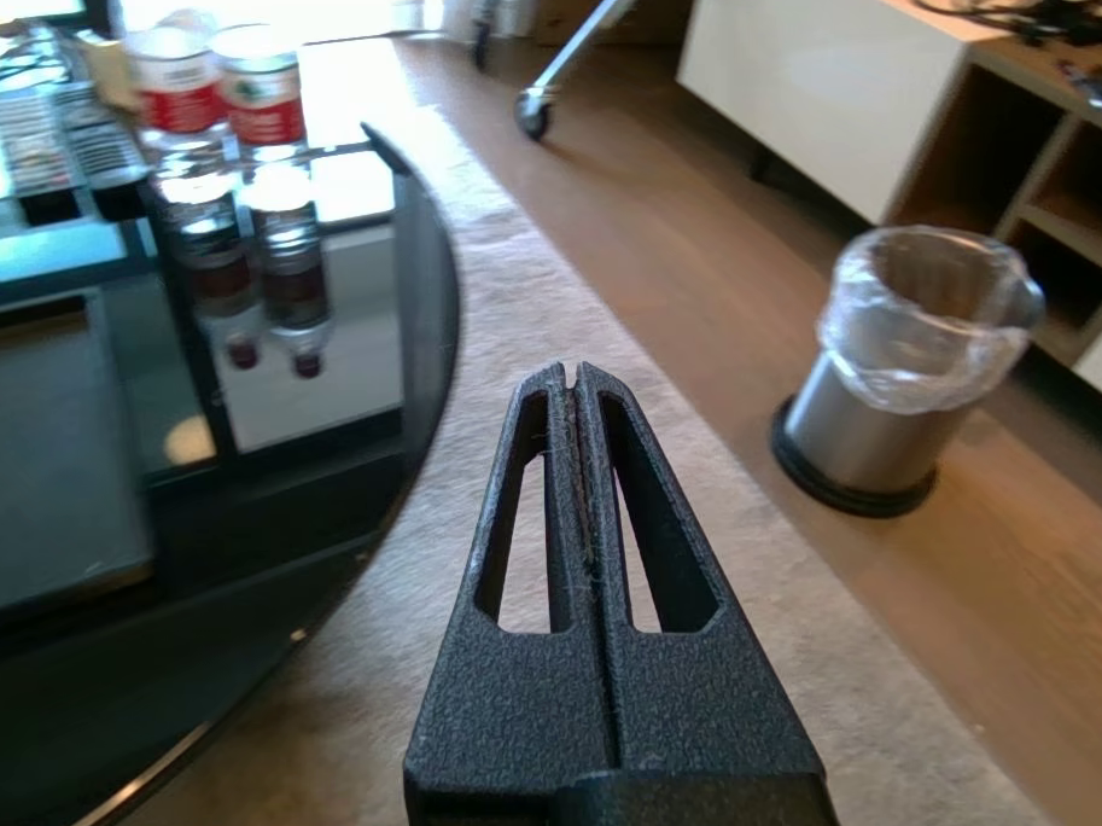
Estimate the actual length of the trash bin.
a) 36.5 cm
b) 141.7 cm
c) 18.5 cm
d) 71.9 cm
a) 36.5 cm
how wide the trash bin is?
a) 18.9 cm
b) 37.1 cm
a) 18.9 cm
Camera-to-trash bin range?
a) 17.8 cm
b) 39.1 cm
c) 85.6 cm
d) 187.7 cm
c) 85.6 cm
